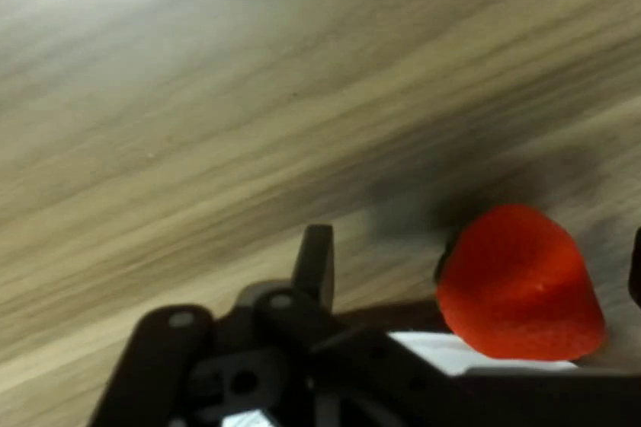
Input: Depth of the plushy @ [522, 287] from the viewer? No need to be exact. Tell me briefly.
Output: The camera is 146 mm from the plushy @ [522, 287].
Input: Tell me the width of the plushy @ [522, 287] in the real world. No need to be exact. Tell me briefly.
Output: Approximately 42 mm.
